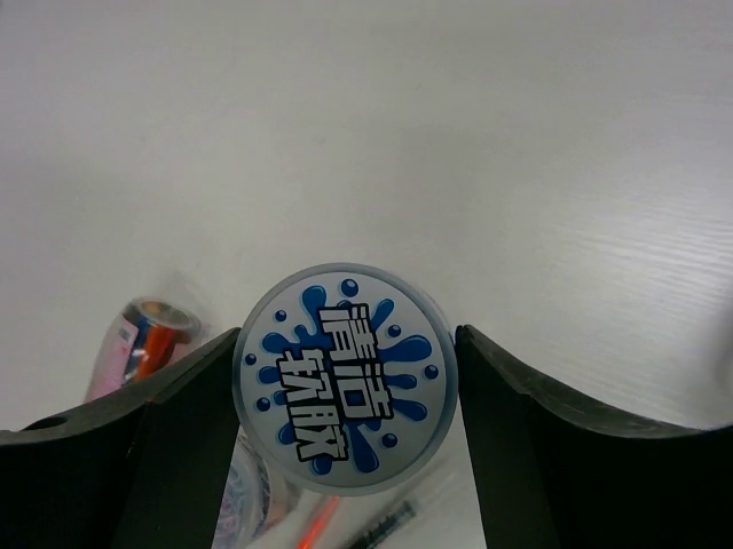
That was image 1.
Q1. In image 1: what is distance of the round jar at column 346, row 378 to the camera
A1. About 12.0 cm.

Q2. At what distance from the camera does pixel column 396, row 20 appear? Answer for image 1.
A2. Pixel column 396, row 20 sits about 27.2 cm away.

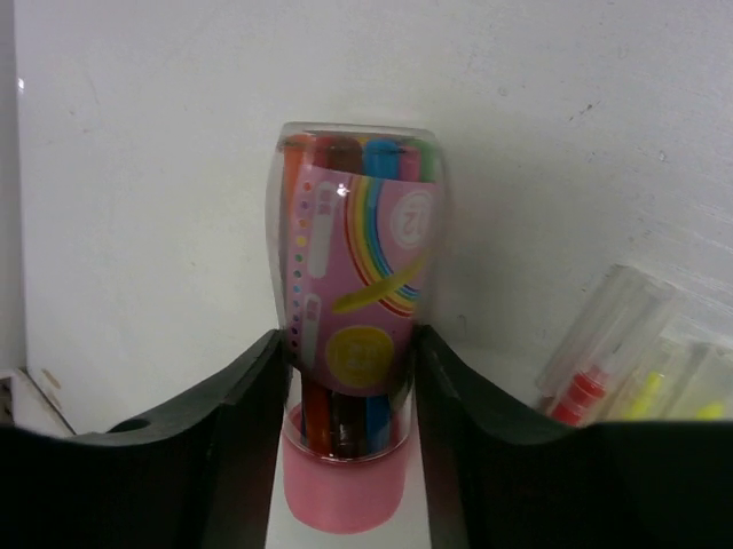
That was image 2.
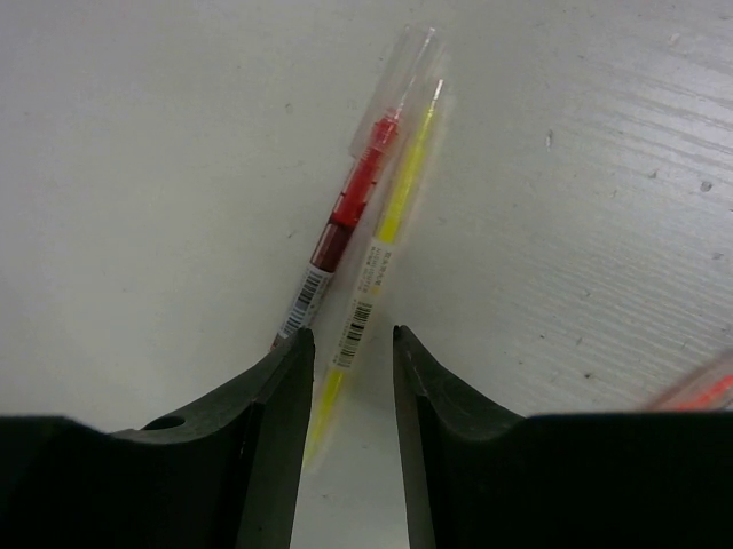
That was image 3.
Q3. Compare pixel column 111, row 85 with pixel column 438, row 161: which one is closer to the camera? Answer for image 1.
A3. Pixel column 438, row 161 is closer to the camera.

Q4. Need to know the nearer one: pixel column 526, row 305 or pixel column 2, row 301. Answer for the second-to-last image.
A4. Pixel column 526, row 305 is nearer the lens.

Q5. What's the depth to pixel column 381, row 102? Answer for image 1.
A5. About 26.7 cm.

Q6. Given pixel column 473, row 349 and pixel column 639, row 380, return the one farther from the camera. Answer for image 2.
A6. I'd go with pixel column 473, row 349.

